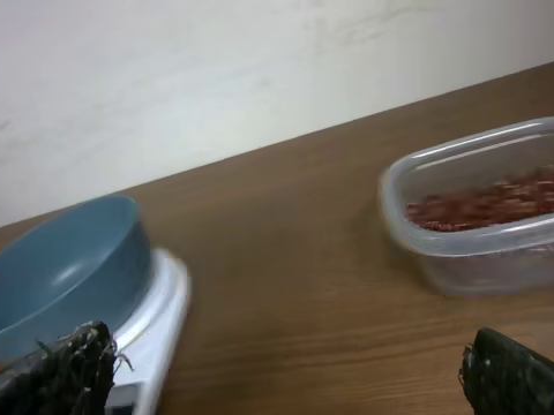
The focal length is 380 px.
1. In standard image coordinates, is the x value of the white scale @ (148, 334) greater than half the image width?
No
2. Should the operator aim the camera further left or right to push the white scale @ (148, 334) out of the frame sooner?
Right
